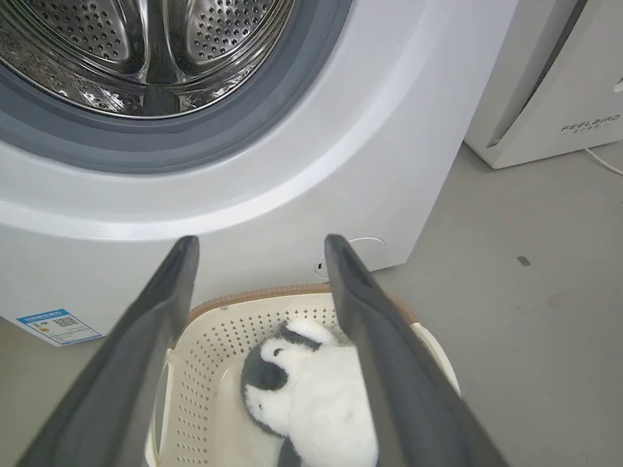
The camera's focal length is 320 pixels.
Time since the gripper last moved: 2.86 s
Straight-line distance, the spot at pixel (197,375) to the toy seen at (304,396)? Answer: 15.6 centimeters
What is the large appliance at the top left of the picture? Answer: A front-loading washing machine
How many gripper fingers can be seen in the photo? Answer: Two fingers
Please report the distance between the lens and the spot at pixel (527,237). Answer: 64.9 centimeters
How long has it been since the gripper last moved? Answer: It has been 2.86 s since the gripper last moved.
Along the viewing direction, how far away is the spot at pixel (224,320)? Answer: 41.6 centimeters
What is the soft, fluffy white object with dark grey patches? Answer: It is a plush toy.
